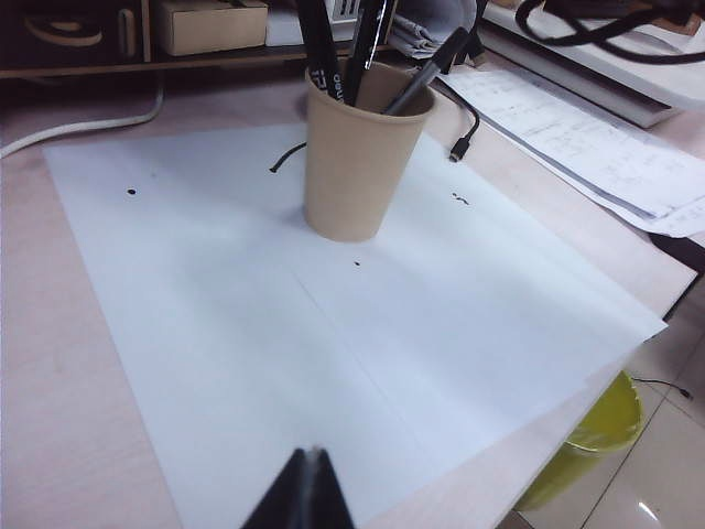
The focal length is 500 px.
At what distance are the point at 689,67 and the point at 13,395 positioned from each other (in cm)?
80.0

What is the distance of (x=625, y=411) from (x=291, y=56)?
82.0 centimetres

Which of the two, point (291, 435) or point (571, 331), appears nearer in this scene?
point (291, 435)

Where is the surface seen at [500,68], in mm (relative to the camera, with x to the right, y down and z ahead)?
(184, -261, 666)

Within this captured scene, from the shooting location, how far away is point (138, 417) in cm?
20.5

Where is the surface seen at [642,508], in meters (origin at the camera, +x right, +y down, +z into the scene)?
(0.591, 0.511, 1.055)

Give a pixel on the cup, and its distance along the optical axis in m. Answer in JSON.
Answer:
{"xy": [355, 154], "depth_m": 0.271}

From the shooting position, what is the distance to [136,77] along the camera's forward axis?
419 mm

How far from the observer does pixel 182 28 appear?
14.07 inches

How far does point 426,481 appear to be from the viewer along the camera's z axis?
0.695 feet

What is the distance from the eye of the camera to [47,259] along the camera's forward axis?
0.256 m

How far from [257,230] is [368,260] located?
0.071 meters

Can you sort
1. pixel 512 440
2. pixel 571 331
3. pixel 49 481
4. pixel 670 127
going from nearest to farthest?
pixel 49 481 → pixel 512 440 → pixel 571 331 → pixel 670 127

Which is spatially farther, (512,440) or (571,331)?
(571,331)

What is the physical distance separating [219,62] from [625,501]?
3.773ft

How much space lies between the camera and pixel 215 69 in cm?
46.9

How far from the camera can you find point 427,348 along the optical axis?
26.8 cm

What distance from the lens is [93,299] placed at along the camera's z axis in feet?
0.800
